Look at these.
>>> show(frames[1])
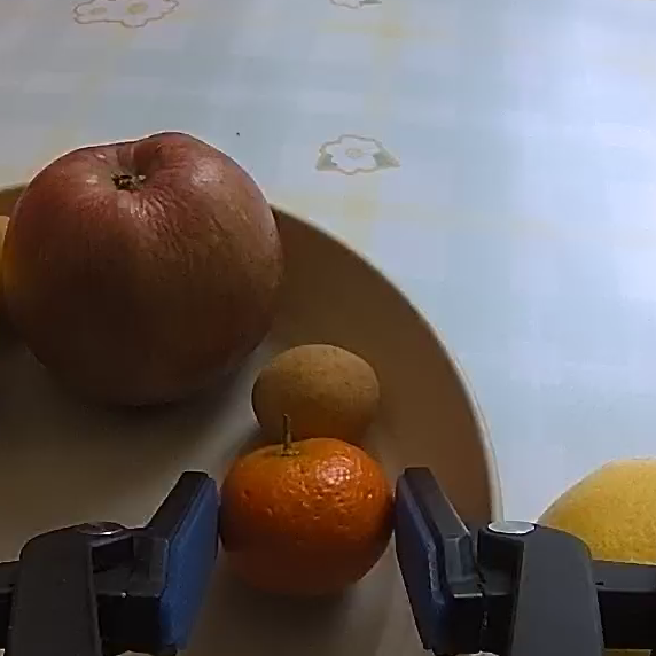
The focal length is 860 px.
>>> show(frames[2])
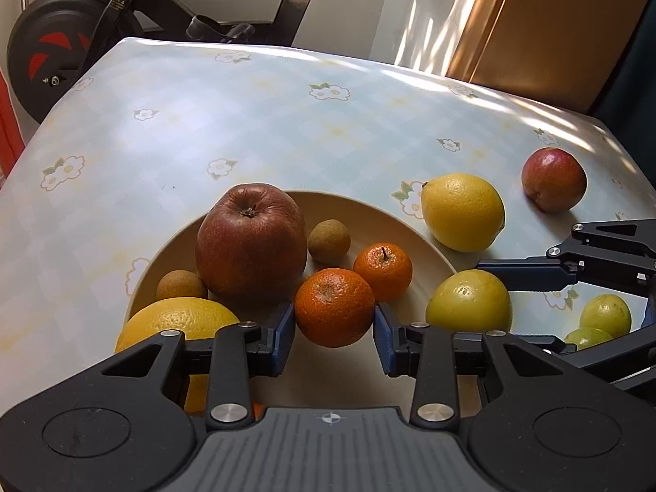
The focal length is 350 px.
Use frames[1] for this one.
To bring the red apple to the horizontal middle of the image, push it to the right.
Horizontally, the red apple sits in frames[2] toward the right.
